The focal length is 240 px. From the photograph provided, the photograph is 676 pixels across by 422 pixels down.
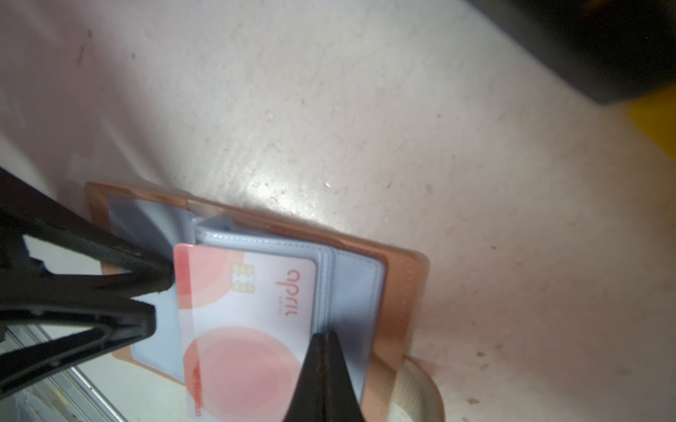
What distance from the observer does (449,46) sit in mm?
64

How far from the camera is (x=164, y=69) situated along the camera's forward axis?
0.304 ft

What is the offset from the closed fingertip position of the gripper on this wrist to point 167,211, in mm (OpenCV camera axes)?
(-72, -50, 14)

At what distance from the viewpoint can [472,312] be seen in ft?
0.266

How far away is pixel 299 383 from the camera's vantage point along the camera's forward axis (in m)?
0.067

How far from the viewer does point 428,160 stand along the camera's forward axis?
0.073 metres

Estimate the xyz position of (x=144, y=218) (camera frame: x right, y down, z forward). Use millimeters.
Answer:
(-86, 4, 112)

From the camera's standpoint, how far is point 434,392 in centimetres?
8.5

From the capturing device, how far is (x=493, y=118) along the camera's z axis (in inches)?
2.58

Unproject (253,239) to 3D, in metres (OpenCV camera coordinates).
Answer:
(-0.027, 0.010, 0.087)

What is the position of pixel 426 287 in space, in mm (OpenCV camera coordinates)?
(36, 26, 83)

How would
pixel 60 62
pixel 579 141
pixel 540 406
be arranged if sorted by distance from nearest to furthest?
pixel 579 141
pixel 540 406
pixel 60 62

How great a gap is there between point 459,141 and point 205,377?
13.6 centimetres

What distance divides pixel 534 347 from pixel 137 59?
17.7cm

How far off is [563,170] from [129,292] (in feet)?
0.539

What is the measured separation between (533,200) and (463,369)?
0.203ft

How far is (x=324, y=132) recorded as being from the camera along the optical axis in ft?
0.262

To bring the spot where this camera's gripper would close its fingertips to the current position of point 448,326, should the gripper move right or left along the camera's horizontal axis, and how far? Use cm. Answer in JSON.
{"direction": "right", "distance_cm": 4.5}

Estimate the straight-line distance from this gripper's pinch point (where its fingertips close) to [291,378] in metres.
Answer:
0.023

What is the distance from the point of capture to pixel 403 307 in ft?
0.280

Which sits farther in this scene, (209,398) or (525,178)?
(209,398)

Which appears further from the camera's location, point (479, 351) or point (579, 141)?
point (479, 351)

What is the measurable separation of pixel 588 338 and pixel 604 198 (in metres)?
0.041

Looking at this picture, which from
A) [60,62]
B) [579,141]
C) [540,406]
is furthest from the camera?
[60,62]

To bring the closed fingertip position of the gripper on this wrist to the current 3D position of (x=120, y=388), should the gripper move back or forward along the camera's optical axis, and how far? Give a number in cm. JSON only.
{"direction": "forward", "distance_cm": 8.0}
